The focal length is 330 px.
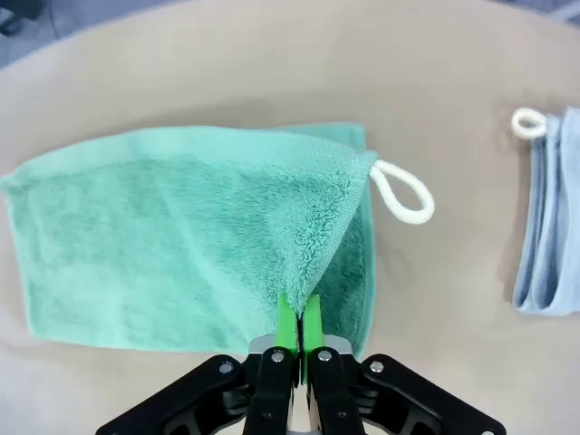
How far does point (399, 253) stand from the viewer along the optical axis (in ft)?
0.787

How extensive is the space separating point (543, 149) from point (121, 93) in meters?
0.342

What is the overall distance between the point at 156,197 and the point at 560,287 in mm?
323

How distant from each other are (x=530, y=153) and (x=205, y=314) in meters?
0.291

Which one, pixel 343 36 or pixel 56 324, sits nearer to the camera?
pixel 343 36

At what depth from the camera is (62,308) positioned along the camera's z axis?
0.244 m

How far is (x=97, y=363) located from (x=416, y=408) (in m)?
0.334

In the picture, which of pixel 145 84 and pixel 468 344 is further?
pixel 468 344

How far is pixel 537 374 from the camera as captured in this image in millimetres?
260

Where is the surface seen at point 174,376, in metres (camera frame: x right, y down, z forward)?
(-0.112, 0.147, 0.280)

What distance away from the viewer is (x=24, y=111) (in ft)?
0.764

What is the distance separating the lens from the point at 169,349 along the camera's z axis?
9.63 inches

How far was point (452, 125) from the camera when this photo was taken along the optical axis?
217mm

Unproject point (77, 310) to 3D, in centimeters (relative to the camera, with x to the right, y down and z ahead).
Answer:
(-19.1, 7.7, 24.4)

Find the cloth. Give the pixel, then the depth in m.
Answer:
(304, 273), 0.140 m

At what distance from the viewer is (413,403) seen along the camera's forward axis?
0.261 feet

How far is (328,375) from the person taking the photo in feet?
0.298
